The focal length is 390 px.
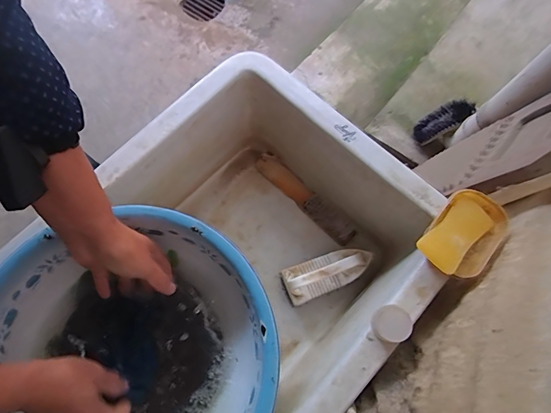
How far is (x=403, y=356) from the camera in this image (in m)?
0.467

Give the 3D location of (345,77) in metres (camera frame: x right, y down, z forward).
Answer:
(0.218, -0.405, 1.228)

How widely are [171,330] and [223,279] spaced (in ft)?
0.328

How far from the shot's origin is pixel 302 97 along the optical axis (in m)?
0.530

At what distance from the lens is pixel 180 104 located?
0.515 metres

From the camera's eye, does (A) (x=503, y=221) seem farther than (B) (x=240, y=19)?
No

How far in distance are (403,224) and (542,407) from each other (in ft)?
1.038

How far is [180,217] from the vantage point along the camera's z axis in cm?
46.5

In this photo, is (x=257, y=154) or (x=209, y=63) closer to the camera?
(x=257, y=154)

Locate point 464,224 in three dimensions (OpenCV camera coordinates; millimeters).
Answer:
(222, 21, 468)

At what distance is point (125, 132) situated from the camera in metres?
1.328

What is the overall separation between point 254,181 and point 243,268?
10.30 inches

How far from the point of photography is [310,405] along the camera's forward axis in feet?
1.375

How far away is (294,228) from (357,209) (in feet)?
0.371

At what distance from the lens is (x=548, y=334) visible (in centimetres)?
29.2

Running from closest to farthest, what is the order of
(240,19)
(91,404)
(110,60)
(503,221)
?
(91,404) → (503,221) → (110,60) → (240,19)

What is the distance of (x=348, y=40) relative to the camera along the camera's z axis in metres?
1.282

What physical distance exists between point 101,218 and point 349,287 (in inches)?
16.16

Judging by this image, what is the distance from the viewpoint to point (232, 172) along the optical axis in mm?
692

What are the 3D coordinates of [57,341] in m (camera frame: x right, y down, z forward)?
(-0.295, 0.183, 0.505)

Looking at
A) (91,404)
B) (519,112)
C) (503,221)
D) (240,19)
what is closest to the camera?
(91,404)

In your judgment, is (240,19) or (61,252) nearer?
(61,252)

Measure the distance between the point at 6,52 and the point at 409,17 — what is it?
1336 millimetres
